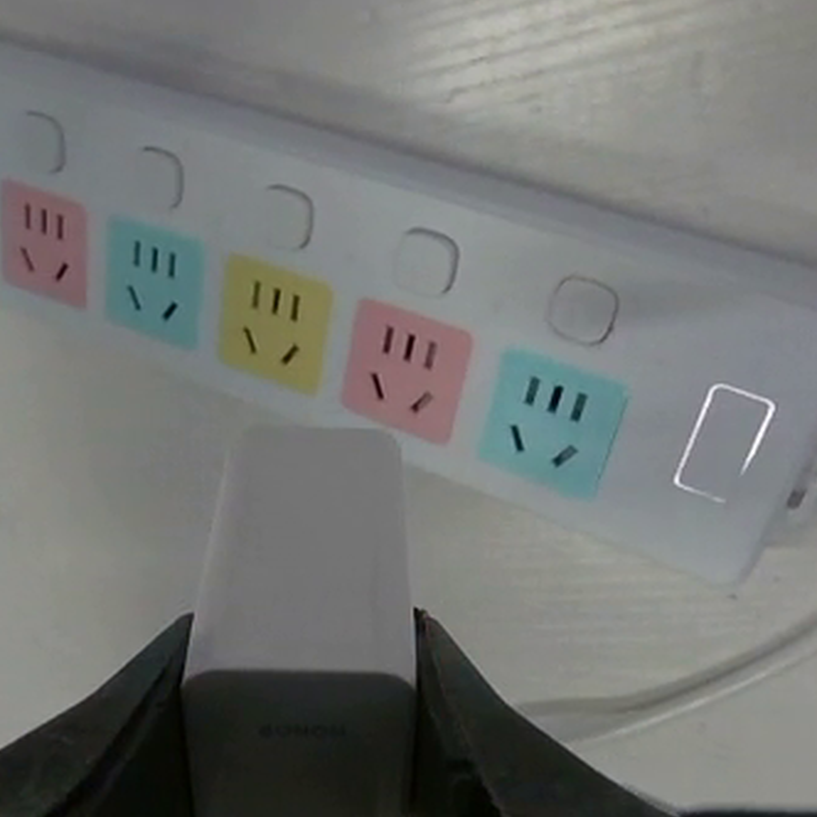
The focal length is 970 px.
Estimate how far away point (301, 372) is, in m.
0.279
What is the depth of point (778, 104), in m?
0.221
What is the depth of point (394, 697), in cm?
11.6
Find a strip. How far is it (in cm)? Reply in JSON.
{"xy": [372, 242], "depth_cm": 25.0}
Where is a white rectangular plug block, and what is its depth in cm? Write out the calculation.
Position in the image: (303, 677)
Edge pixels: (183, 679), (414, 679)
Span in pixels = 414 - 183 = 231 px
True span ≈ 2.7 cm
Distance = focal length · true span / span in pixels = 970 · 2.7 / 231 = 11.3 cm
